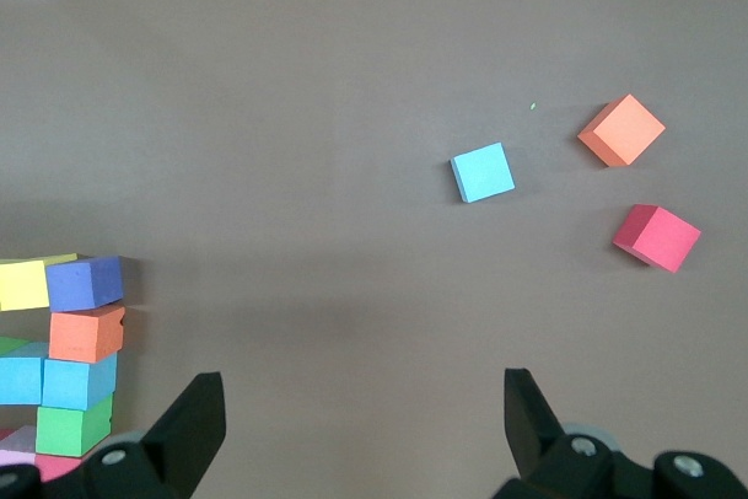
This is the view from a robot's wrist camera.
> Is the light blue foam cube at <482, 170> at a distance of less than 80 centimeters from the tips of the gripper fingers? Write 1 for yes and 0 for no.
1
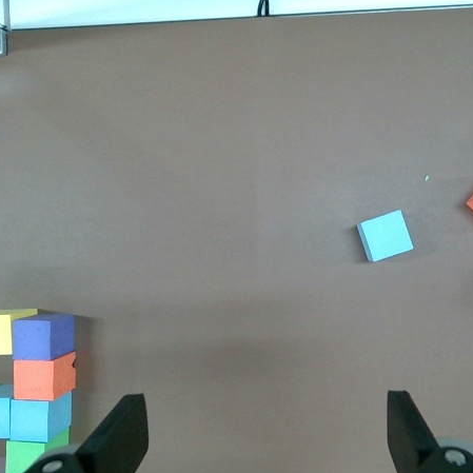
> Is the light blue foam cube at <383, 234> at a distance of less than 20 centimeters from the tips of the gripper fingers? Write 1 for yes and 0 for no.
0
